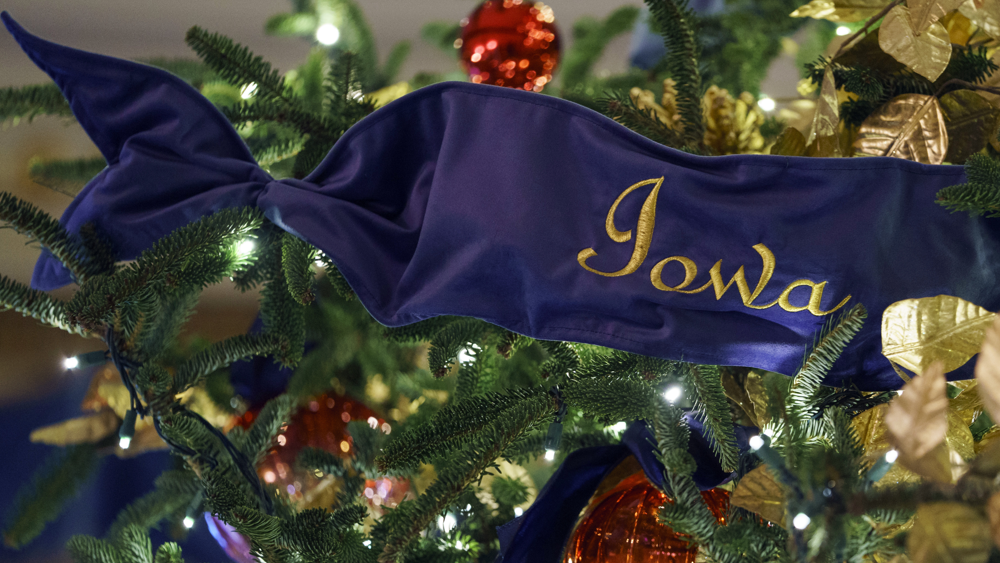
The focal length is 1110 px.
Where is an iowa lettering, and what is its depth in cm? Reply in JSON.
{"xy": [692, 269], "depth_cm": 53.1}
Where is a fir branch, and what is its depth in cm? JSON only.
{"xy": [674, 41], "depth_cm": 63.2}
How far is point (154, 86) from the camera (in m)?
0.585
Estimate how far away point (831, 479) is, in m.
0.429
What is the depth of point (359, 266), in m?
0.535
